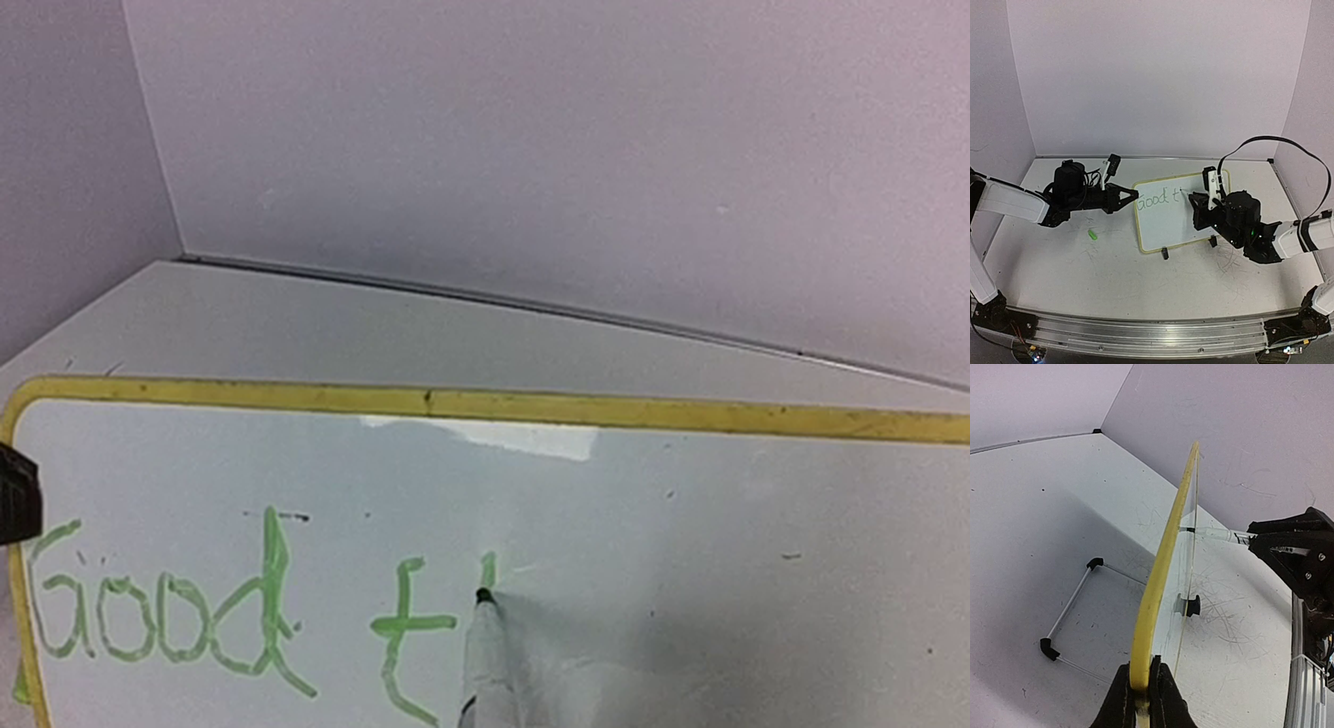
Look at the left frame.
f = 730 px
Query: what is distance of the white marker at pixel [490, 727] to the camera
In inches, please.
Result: Roughly 3.9 inches
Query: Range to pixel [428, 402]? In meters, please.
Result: Roughly 0.144 meters
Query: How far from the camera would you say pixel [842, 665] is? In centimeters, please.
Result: Roughly 12.7 centimeters
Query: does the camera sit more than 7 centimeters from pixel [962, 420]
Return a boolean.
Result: True
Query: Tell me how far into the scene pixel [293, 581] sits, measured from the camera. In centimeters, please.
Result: Roughly 15.3 centimeters
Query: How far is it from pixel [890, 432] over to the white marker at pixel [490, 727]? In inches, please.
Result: Roughly 3.5 inches
